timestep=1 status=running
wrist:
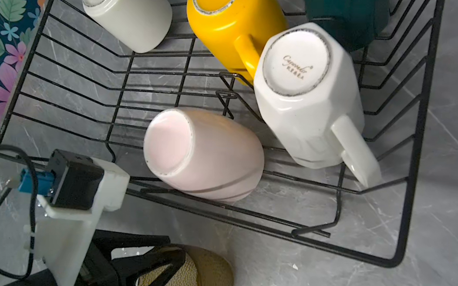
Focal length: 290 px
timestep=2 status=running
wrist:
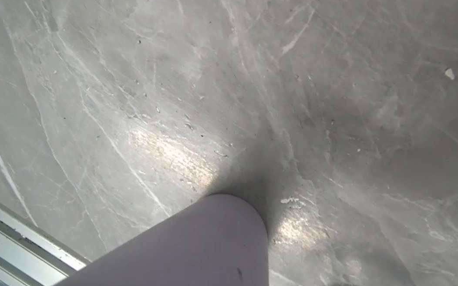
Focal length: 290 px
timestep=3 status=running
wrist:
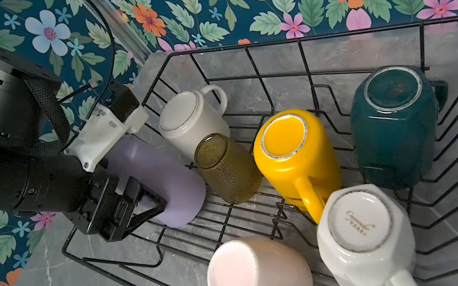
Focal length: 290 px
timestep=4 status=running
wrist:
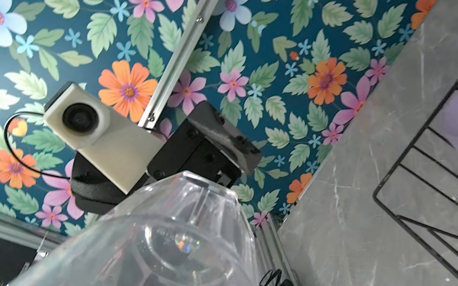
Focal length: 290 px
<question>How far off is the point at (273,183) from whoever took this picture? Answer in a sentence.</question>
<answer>That's 75.3 cm.</answer>
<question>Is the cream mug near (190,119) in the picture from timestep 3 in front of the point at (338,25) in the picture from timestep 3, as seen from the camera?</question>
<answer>Yes.</answer>
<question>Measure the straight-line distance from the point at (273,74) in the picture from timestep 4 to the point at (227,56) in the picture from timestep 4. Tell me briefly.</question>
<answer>Best guess: 10.7 cm.</answer>
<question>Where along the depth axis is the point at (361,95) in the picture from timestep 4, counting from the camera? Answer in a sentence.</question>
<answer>It's about 69.0 cm away.</answer>
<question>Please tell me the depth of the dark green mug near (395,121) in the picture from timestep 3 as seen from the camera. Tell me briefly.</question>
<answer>Close to 23.7 cm.</answer>
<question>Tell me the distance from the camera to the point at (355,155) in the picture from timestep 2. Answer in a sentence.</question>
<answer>I'd estimate 17.1 cm.</answer>
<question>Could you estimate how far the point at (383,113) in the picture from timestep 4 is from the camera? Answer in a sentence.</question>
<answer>I'd say 57.5 cm.</answer>
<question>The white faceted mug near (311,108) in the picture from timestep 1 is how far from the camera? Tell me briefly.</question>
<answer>Looks like 18.9 cm.</answer>
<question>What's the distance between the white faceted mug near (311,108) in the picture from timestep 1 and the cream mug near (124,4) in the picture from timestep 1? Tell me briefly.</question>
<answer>approx 29.6 cm</answer>
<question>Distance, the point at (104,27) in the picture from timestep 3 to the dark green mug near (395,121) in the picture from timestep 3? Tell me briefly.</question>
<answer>Looks like 74.6 cm.</answer>
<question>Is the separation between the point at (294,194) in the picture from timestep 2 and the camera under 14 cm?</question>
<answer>No.</answer>
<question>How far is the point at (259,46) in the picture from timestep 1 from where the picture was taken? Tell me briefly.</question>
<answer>Somewhere near 27.7 cm.</answer>
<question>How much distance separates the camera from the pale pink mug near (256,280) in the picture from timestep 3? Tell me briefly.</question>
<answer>Around 23.3 cm.</answer>
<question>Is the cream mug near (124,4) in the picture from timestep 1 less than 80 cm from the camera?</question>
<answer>Yes.</answer>
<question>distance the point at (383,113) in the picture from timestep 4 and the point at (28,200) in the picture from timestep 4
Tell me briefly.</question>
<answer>81.1 cm or so.</answer>
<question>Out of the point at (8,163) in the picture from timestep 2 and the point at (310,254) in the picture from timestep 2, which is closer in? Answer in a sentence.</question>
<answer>The point at (310,254) in the picture from timestep 2 is the nearer one.</answer>
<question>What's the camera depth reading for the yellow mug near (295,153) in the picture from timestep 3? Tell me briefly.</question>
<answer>About 28.0 cm from the camera.</answer>
